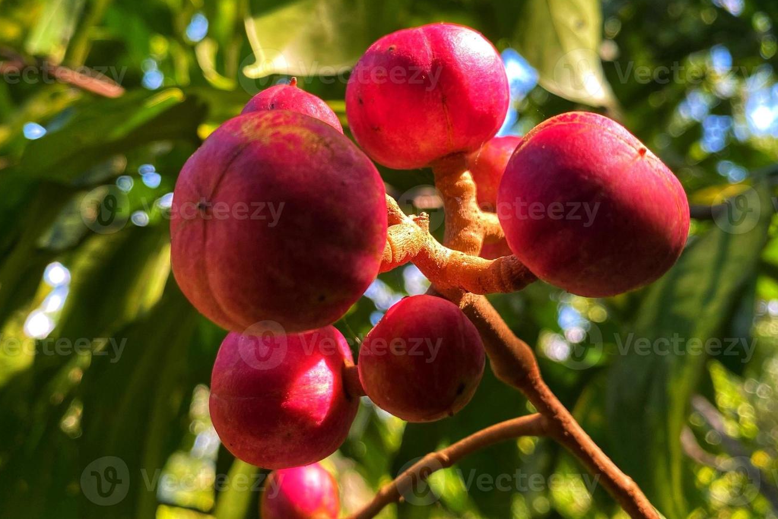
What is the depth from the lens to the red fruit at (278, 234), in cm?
13.9
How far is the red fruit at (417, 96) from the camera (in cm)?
18.1
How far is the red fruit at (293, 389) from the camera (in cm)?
17.7
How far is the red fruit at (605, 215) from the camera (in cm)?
14.8
